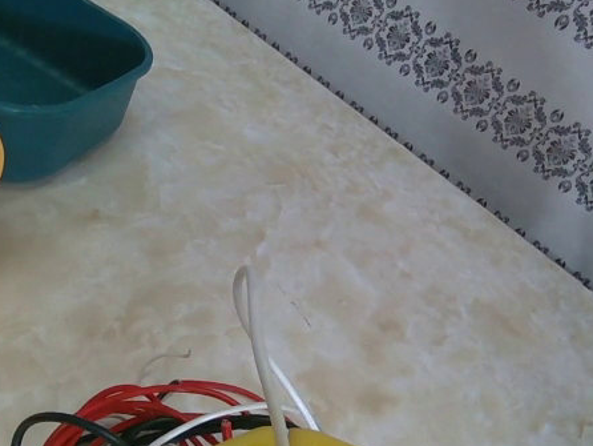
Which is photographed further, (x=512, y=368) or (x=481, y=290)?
(x=481, y=290)

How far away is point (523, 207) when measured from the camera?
649 millimetres

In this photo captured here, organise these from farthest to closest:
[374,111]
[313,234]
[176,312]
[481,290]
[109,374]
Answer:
[374,111], [481,290], [313,234], [176,312], [109,374]

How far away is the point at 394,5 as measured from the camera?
2.161ft

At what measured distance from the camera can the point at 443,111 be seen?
2.182 feet

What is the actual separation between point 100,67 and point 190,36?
0.202 metres

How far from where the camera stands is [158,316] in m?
0.296

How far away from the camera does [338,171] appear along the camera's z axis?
19.94 inches

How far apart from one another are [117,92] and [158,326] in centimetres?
15.2

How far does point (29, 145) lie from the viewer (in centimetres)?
29.4

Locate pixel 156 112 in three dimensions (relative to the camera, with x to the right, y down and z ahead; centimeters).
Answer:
(-11.9, -9.3, 44.8)

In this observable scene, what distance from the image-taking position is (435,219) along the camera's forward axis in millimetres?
521

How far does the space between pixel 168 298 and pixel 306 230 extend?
0.467ft

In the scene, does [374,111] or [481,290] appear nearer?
[481,290]

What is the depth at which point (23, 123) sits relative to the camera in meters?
0.277

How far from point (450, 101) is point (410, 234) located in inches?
9.97

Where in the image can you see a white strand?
[265,368]

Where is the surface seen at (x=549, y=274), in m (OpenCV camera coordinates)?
(0.259, 0.053, 0.538)
